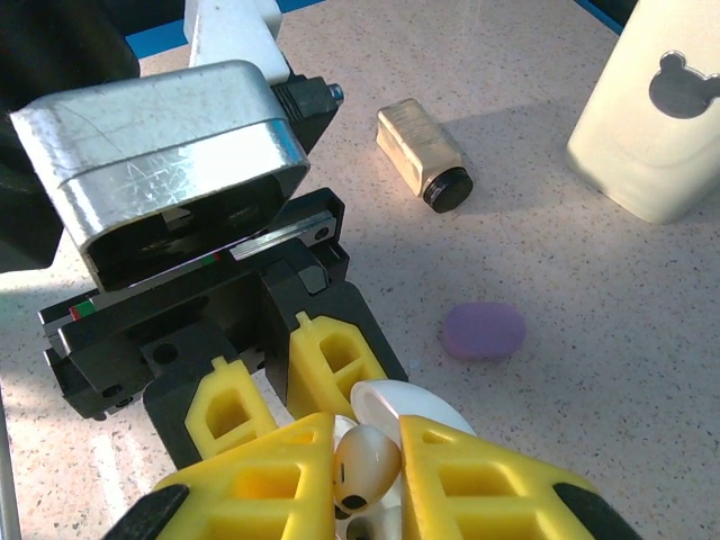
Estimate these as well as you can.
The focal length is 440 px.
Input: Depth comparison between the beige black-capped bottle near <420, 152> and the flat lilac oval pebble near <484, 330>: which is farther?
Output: The beige black-capped bottle
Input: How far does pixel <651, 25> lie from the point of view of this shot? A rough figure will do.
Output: 294 mm
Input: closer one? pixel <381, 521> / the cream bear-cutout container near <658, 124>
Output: Pixel <381, 521>
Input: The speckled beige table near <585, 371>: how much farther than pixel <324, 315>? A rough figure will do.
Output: 196 mm
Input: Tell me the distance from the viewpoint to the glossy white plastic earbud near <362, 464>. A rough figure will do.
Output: 82 mm
